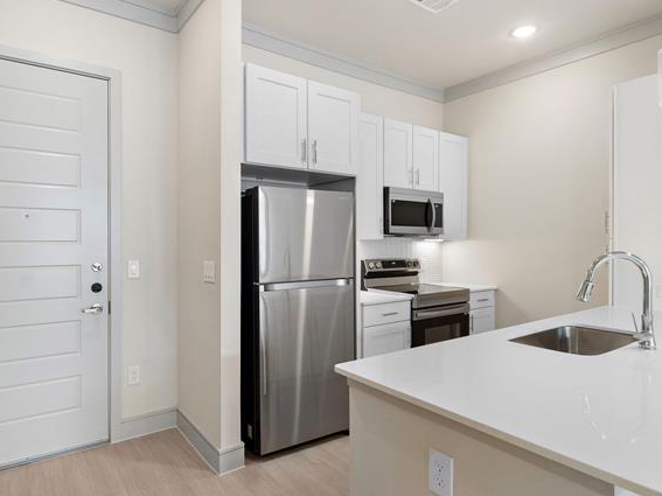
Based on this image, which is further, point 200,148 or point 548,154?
point 548,154

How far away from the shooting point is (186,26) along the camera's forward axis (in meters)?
2.94

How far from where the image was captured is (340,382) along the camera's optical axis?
3.05 m

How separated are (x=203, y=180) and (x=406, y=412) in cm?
190

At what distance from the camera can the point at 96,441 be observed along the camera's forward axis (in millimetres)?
2777

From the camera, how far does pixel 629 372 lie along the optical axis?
4.75 feet

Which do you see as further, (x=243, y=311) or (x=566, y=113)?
(x=566, y=113)

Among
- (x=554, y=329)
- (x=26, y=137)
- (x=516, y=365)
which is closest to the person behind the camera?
(x=516, y=365)

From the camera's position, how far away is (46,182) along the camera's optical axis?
8.45 feet

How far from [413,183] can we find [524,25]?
4.78 ft

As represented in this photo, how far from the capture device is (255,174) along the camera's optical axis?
3.36 m

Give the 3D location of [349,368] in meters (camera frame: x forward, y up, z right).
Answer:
(1.50, -0.39, 0.06)

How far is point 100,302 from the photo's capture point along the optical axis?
2777 millimetres

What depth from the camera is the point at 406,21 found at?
10.9 ft

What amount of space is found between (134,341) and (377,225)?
6.84ft

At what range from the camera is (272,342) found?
2.75 metres

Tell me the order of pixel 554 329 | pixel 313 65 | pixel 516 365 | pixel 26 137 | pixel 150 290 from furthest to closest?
pixel 313 65
pixel 150 290
pixel 26 137
pixel 554 329
pixel 516 365

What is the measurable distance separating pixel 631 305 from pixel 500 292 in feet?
4.80

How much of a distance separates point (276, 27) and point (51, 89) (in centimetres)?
165

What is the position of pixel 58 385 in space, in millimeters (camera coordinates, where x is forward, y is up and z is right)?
(2637, -816, -1623)

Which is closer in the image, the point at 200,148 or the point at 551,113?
the point at 200,148

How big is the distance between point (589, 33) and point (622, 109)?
3.43ft

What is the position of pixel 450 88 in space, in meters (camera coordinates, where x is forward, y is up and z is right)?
(4.79, 1.67, 1.23)
